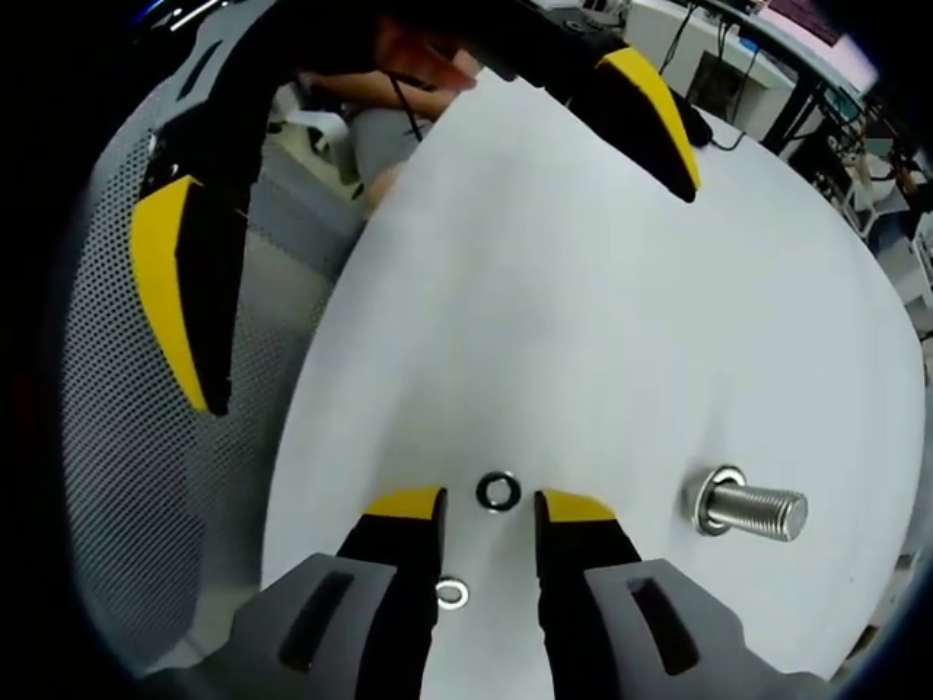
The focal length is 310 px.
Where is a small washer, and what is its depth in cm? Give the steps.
Location: (499, 492)
Opposite edges: (475, 491), (521, 491)
Span in the image = 521 - 475 = 46 px
Real span ≈ 2.0 cm
Depth = focal length * real span / span in the image = 310 * 2.0 / 46 = 13.5 cm
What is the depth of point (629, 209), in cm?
15.5
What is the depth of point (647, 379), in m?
0.132
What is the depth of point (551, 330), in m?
0.141
